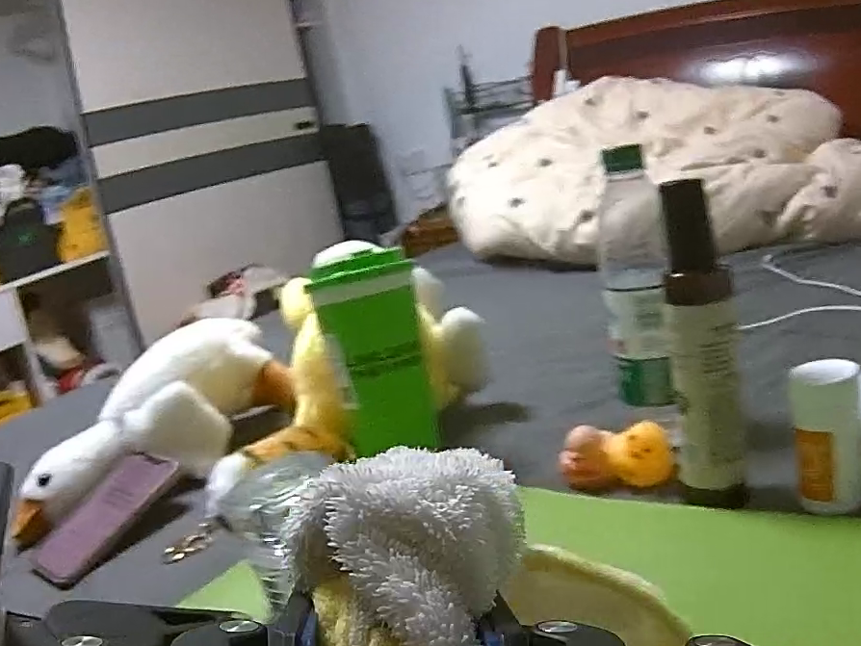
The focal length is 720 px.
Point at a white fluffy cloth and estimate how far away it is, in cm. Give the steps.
Position in the image: (425, 533)
Opposite edges: (285, 528), (498, 593)
Size in pixels = √((498 - 285)² + (593 - 528)²) = 223 px
Physical size ≈ 3.7 cm
Depth = focal length × physical size / size in pixels = 720 × 3.7 / 223 = 11.9 cm
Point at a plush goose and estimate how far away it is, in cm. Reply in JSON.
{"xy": [173, 402], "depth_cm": 62.0}
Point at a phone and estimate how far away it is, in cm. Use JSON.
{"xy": [142, 477], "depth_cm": 59.0}
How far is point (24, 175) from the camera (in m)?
2.215
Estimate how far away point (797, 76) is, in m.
1.594
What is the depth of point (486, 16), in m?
2.265
